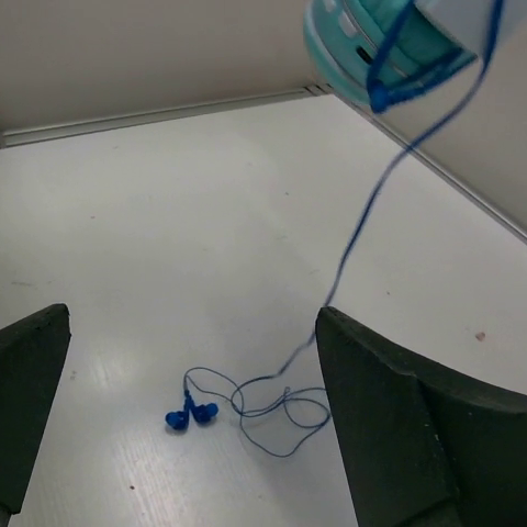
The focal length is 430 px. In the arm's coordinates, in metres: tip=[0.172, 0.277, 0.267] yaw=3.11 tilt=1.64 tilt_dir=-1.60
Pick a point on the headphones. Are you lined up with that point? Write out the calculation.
Headphones: pixel (381, 55)
Going straight down, the gripper lands at: (172, 512)
Error right in the image ≈ 0.075 m
Error up in the image ≈ 0.101 m
Image right, in the arm's axes = (cos(yaw), sin(yaw)) = (cos(3.11), sin(3.11)) = (-1.000, 0.032)
Image up, in the arm's axes = (-sin(yaw), cos(yaw)) = (-0.032, -1.000)
Move = error right × image right + error up × image up = 0.075 × (-1.000, 0.032) + 0.101 × (-0.032, -1.000) = (-0.078, -0.099) m
Goal = tip + move = (0.172, 0.277) + (-0.078, -0.099) = (0.094, 0.178) m
Length of the move = √((-0.078)² + (-0.099)²) = 0.126 m
Lined up (within 0.02 m)? 0.126 ≥ 0.02, so no
